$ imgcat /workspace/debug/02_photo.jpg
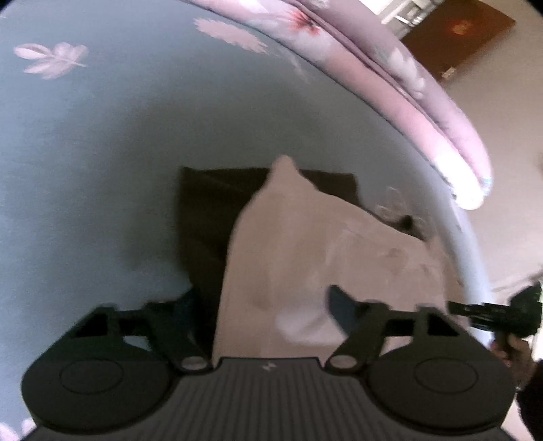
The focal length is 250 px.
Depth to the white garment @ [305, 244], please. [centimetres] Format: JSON {"estimate_cm": 16.2}
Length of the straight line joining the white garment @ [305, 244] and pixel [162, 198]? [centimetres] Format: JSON {"estimate_cm": 10.1}
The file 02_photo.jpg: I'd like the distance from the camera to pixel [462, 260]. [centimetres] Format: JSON {"estimate_cm": 47.7}
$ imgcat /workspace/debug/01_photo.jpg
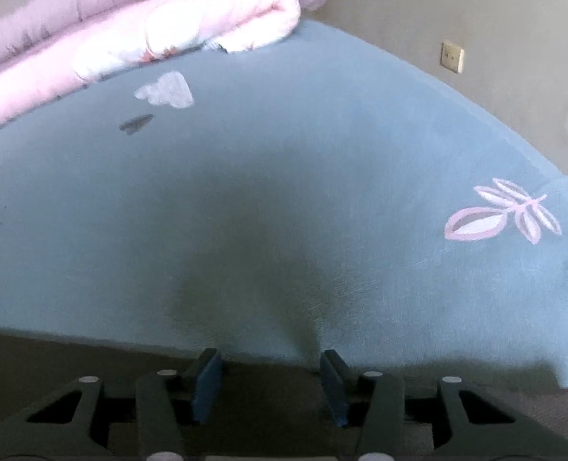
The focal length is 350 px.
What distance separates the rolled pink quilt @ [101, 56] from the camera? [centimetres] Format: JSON {"estimate_cm": 46.0}
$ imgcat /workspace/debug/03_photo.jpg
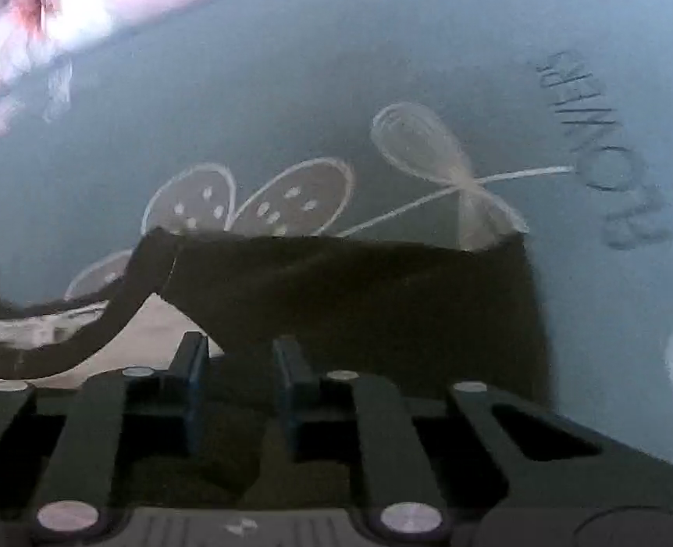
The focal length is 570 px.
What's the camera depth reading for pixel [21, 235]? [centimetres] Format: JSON {"estimate_cm": 38.6}
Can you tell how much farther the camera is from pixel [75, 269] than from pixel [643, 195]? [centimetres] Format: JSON {"estimate_cm": 11.1}
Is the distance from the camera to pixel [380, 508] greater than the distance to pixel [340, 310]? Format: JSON {"estimate": false}
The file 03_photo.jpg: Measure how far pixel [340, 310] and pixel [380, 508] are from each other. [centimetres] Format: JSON {"estimate_cm": 17.5}
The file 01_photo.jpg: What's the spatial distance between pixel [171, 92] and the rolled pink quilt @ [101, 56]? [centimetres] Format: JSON {"estimate_cm": 18.3}
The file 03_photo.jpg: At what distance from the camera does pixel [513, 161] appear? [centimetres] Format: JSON {"estimate_cm": 26.3}
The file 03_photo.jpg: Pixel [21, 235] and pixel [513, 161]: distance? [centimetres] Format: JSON {"estimate_cm": 34.1}
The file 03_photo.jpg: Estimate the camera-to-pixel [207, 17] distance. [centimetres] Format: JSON {"estimate_cm": 52.2}
